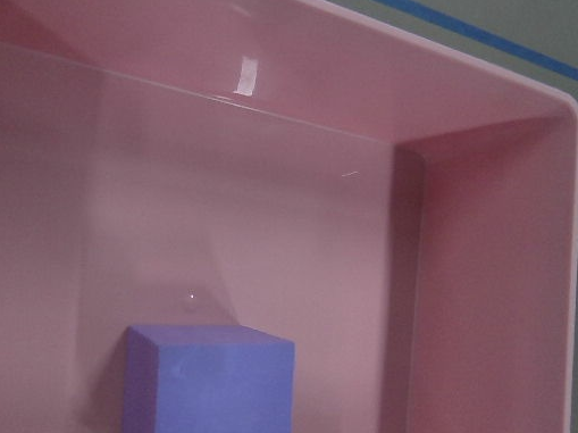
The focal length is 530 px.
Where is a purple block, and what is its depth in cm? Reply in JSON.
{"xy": [207, 401], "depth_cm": 21.3}
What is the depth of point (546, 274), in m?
0.265
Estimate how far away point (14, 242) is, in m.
0.238
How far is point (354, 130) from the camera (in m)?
0.317
